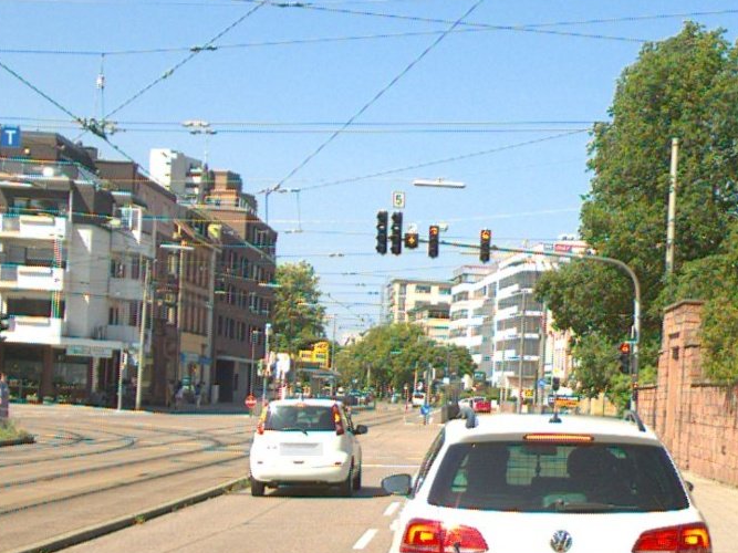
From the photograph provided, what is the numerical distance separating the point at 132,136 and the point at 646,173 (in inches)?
1302

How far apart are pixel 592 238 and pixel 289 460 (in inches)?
1218

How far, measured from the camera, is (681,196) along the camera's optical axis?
5825 centimetres

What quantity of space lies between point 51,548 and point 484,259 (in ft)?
103

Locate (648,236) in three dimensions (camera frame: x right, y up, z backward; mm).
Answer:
(8979, 1246, -57102)

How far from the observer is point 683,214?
57.4 metres

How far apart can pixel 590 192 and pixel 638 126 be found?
540 centimetres

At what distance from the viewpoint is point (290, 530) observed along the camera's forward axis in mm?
21427

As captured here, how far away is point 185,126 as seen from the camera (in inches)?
1162

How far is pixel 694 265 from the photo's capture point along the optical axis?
54.1 meters

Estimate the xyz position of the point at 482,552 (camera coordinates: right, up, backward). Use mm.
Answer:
(528, -1223, -8240)

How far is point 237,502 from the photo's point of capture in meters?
27.8

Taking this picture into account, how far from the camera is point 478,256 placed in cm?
4823

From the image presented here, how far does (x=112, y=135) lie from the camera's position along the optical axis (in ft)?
99.6

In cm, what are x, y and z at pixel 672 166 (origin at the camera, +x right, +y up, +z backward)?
(989, 343, -5811)

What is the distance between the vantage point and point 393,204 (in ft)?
160
